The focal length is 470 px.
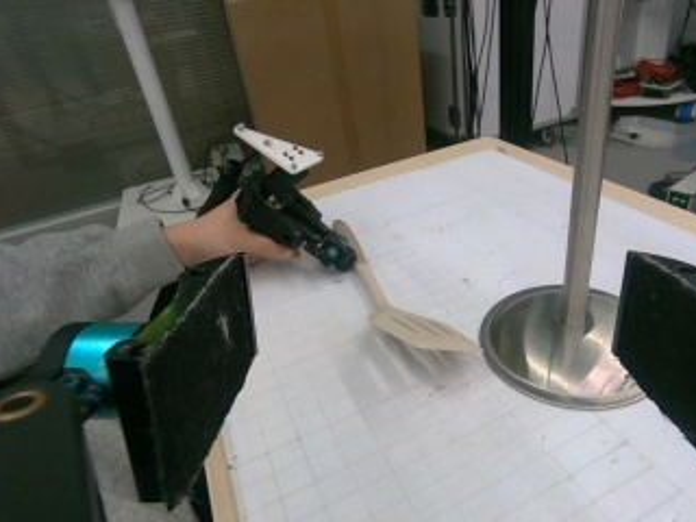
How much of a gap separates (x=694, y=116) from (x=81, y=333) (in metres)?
3.64

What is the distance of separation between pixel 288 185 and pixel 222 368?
410 millimetres

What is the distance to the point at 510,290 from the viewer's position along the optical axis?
0.45 m

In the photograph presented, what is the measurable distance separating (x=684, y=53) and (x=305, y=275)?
3.66 meters

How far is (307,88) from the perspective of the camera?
213.4 cm

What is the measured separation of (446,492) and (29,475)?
0.28m

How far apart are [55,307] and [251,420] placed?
22.1cm

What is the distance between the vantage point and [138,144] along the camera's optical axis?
2.77 m

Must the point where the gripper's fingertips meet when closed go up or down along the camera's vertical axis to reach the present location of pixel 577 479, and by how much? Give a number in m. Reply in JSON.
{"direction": "down", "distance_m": 0.127}

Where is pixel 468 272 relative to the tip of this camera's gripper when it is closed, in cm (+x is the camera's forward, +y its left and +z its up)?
(37.4, -10.9, -0.6)

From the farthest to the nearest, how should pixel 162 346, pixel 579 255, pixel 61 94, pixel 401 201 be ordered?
pixel 61 94, pixel 401 201, pixel 579 255, pixel 162 346

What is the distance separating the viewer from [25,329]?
0.43 metres

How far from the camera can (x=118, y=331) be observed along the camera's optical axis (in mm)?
74

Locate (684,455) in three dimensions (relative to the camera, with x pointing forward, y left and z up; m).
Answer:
(0.276, -0.208, -0.121)

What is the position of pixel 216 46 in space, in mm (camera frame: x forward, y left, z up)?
(2576, 696, 1146)

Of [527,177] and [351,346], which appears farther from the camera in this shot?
[527,177]

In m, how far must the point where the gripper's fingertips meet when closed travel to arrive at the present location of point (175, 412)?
0.06

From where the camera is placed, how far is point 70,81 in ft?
8.36

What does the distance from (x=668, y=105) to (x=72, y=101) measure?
11.389 ft

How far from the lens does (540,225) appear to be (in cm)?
54.3

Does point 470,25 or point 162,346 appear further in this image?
point 470,25

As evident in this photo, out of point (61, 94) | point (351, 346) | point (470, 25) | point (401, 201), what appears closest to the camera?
point (351, 346)

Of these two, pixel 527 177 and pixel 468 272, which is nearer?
pixel 468 272

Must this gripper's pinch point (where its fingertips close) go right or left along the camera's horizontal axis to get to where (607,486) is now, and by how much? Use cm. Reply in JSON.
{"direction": "right", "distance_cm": 13.8}

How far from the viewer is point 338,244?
1.660 feet

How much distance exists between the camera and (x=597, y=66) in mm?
270

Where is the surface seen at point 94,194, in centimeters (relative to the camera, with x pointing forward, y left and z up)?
(283.9, 145.4, 38.4)
